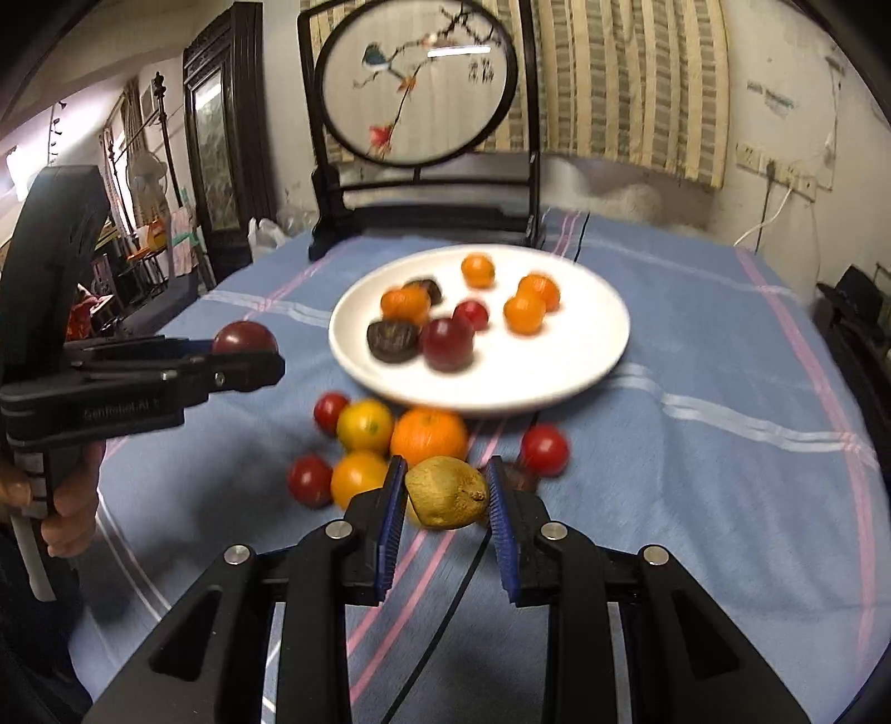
> What would you say the width of the small yellow fruit seen at <446, 491> is? Round it.
1 inch, roughly.
> How far into the scene is the small yellow fruit seen at <446, 491>, counting from the camera? Round it.
Looks like 4 inches.
> The orange fruit seen at <425, 433> from the small yellow fruit seen at <446, 491>, distance? Round it.
Just about 3 inches.
> Work out how far the orange fruit seen at <425, 433> is from the camera's viewpoint. Round it.
I'd estimate 7 inches.
